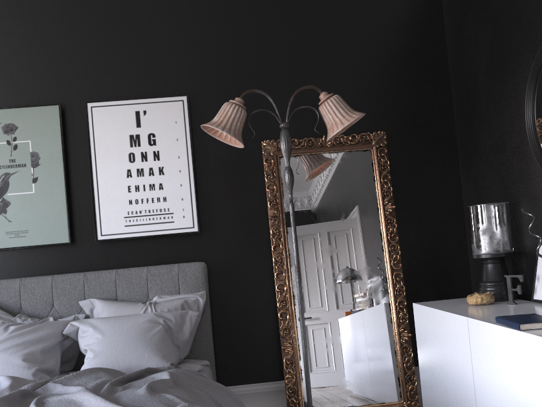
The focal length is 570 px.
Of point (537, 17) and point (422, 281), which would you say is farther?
point (422, 281)

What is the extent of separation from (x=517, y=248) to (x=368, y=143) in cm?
138

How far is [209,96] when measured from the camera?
14.9 feet

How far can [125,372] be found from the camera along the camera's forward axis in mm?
3502

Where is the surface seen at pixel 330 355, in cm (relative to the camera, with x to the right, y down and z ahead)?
(44, 114, 424)

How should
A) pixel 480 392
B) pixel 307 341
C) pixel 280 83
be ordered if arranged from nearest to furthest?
pixel 480 392, pixel 307 341, pixel 280 83

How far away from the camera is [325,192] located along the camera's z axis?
446 cm

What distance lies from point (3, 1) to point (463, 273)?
13.7 ft

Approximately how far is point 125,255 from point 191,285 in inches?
22.9

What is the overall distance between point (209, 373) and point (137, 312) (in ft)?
2.17

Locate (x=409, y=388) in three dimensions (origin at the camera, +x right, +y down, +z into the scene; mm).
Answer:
(1033, 1377, 4217)

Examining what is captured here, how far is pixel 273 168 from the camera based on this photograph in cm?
446

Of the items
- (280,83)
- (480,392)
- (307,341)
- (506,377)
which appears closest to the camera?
(506,377)

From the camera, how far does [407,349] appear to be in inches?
168

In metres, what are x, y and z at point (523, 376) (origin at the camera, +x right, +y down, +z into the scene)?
(1.10, 0.75, 2.47)

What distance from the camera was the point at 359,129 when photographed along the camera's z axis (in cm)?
459

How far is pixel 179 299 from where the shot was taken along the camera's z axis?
417 cm

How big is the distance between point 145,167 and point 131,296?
0.98 m

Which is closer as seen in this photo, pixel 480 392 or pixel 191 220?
pixel 480 392

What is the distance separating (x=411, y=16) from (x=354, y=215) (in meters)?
1.69

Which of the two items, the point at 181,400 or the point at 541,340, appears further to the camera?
the point at 181,400

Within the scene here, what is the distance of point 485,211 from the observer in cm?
366

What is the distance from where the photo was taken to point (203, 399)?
9.64 ft
